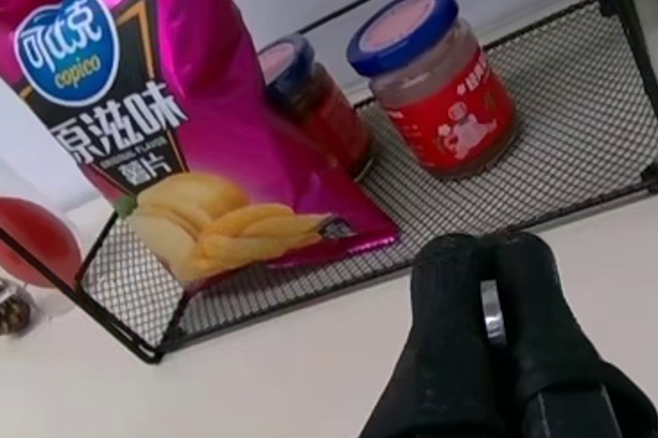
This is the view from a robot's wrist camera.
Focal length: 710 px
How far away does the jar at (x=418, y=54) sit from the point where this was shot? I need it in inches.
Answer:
13.1 in
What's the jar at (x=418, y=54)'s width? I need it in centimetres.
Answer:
5.6 cm
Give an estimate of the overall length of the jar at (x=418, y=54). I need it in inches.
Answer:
3.7 in
